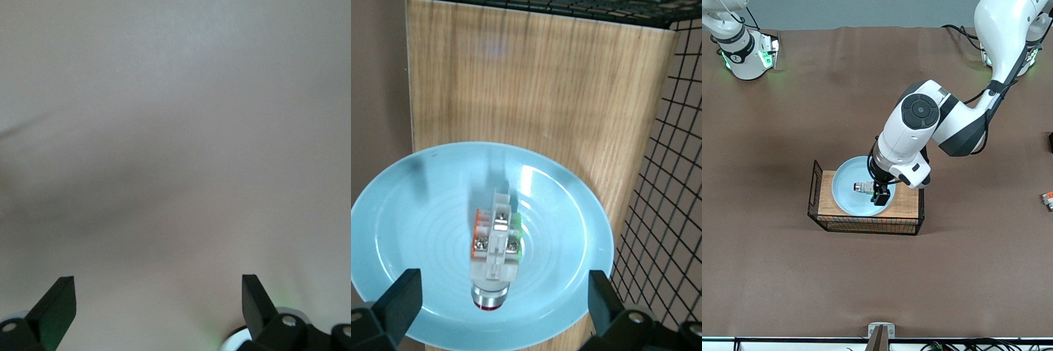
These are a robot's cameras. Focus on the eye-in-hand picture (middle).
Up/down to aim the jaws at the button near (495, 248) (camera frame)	up
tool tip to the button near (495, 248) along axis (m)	0.008
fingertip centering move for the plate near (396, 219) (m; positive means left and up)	[+0.078, +0.031]
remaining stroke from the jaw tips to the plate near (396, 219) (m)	0.035
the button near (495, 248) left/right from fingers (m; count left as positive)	+0.006
